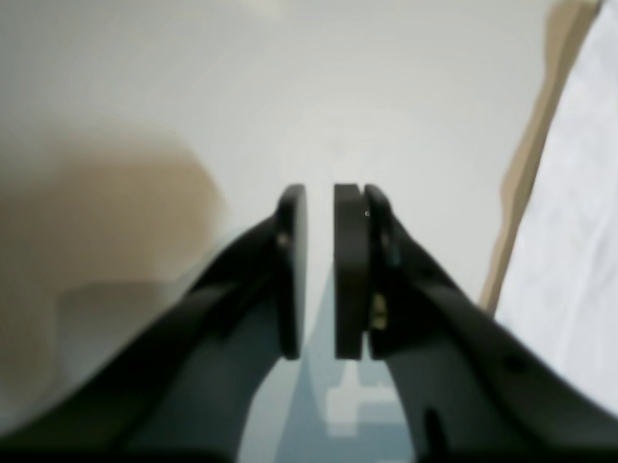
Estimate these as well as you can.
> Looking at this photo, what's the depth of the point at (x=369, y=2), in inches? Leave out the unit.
7.2
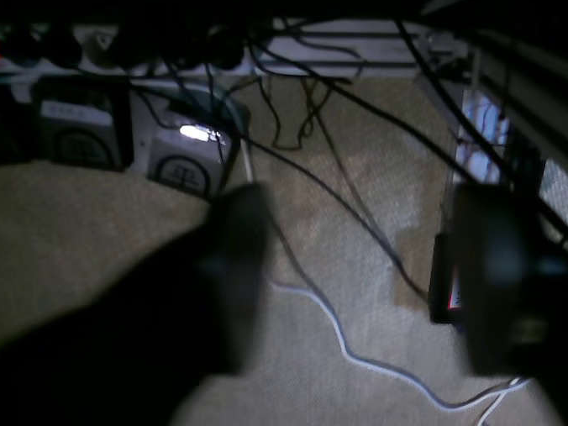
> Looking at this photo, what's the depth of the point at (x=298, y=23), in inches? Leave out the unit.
17.0
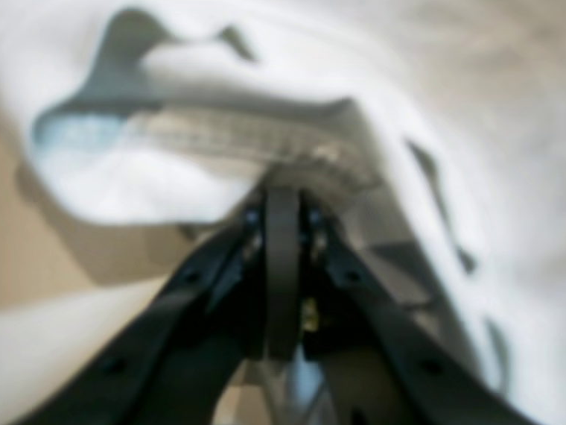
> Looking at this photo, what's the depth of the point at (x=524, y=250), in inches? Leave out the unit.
5.6
